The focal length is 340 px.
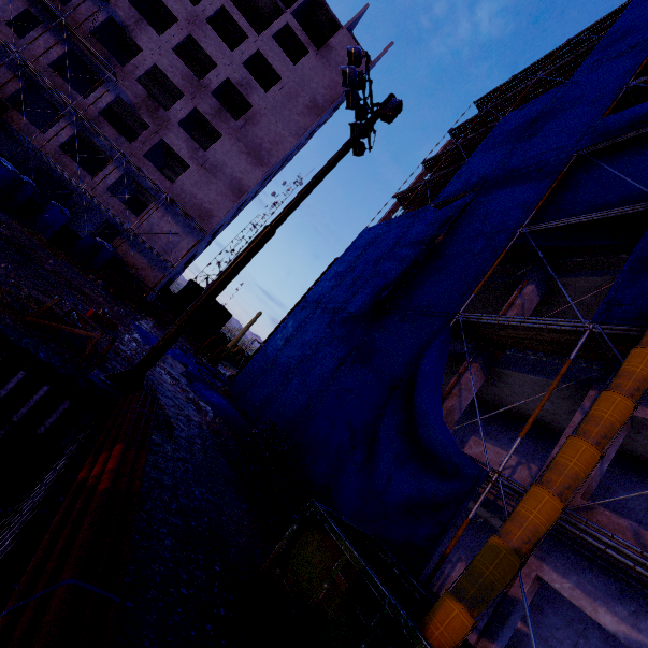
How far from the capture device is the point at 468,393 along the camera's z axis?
1143 centimetres

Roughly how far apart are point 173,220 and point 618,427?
31.3m

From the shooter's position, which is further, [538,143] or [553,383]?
[538,143]

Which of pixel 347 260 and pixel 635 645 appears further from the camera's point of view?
pixel 347 260

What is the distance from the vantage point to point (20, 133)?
2373 centimetres

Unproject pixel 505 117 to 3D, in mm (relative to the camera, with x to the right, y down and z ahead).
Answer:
(11151, -12608, 21428)

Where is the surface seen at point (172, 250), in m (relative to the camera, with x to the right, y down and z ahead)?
(-12.91, -6.17, 29.44)

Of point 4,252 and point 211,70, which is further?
point 211,70

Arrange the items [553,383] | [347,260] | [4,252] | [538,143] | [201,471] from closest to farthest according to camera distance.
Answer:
[553,383], [201,471], [4,252], [538,143], [347,260]

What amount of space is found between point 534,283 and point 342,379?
781 centimetres

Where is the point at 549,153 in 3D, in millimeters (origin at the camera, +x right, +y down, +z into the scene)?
(9256, -6971, 14292)

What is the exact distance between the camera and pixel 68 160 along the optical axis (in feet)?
86.1

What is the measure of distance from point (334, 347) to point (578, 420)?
985 centimetres

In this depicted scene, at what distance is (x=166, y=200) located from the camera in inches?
1133

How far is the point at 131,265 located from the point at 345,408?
24.5m

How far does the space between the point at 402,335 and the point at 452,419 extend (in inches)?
132

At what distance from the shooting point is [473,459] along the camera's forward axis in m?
7.40

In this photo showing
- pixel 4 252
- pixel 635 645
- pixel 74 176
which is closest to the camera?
pixel 635 645

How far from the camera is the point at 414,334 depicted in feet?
40.0

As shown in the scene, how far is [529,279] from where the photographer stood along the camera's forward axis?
1262cm

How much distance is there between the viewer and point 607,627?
5.67 meters

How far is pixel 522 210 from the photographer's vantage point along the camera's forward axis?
12.8m

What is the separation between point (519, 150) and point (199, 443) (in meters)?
18.6
